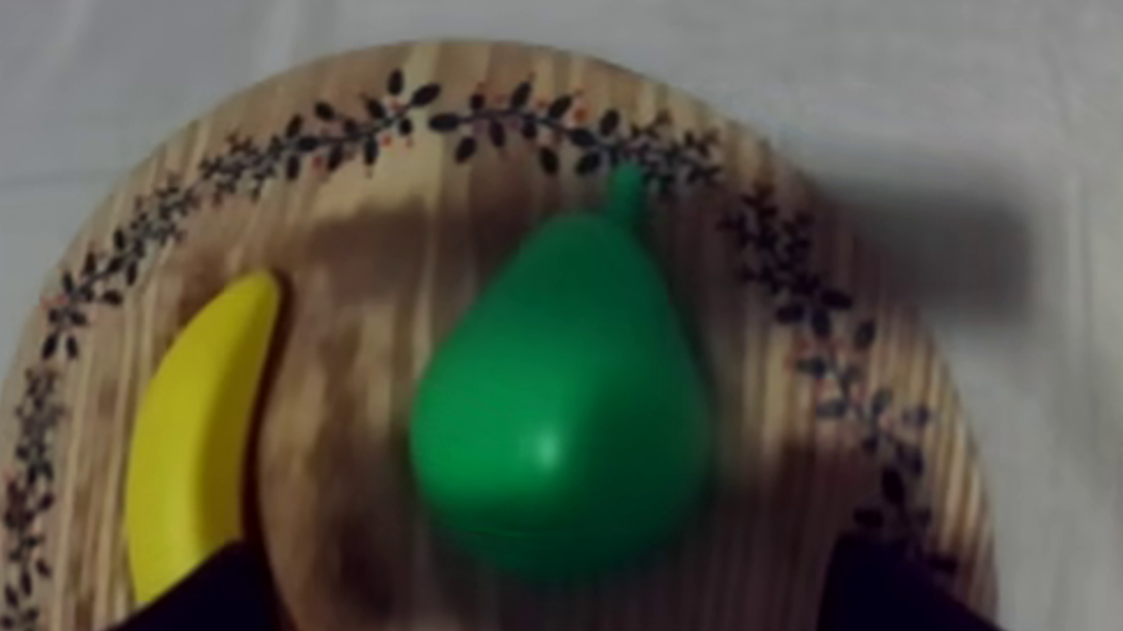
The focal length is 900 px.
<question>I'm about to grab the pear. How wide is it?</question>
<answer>about 0.063 meters</answer>
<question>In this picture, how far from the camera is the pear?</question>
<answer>about 0.181 meters</answer>
